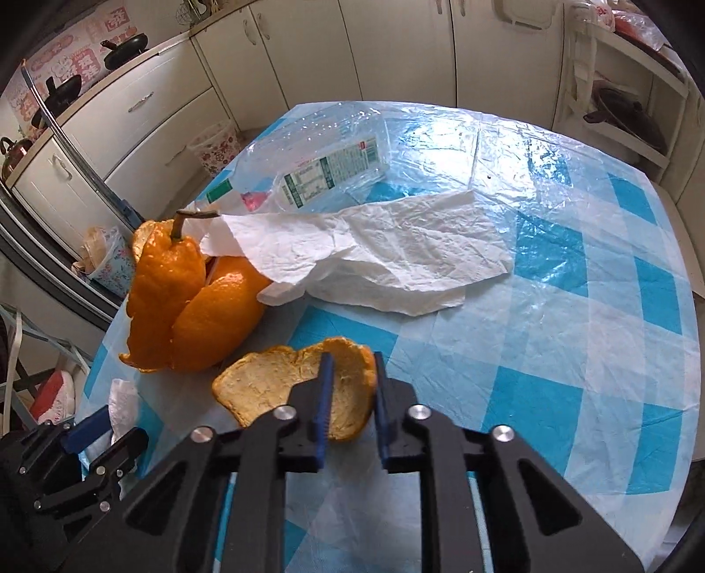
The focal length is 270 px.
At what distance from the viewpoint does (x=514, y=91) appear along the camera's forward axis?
1.900 feet

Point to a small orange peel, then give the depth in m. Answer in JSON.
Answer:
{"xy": [273, 383], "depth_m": 0.126}

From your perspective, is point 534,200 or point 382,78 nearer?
point 534,200

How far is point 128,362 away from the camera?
0.100 m

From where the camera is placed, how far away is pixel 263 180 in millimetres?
155

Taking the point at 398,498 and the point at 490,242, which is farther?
the point at 490,242

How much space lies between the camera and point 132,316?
0.088m

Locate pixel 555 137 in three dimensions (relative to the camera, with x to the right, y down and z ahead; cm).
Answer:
(22.2, -17.3, 19.5)

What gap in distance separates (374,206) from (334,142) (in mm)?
51

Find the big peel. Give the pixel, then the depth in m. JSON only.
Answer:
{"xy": [190, 303], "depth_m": 0.110}

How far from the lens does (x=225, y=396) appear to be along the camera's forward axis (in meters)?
0.109

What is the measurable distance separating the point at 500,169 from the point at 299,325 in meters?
0.196

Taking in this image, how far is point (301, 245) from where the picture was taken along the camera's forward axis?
142 mm

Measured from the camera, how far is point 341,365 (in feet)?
0.400

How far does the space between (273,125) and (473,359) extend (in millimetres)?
342

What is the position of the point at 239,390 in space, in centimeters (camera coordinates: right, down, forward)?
(-5.3, 4.5, 11.5)

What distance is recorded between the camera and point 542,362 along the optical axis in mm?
111

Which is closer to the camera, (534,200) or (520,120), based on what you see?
(534,200)

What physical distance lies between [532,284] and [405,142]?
0.557 feet
